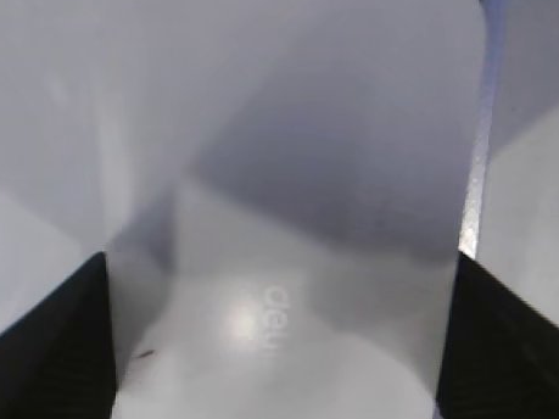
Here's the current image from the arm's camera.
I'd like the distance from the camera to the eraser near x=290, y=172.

around 0.097 metres

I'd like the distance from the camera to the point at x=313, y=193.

around 0.099 metres

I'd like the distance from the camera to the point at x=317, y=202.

around 0.099 metres

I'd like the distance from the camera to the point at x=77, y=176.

around 0.147 metres

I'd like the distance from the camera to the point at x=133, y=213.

around 0.101 metres

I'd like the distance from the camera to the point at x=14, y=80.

around 0.136 metres

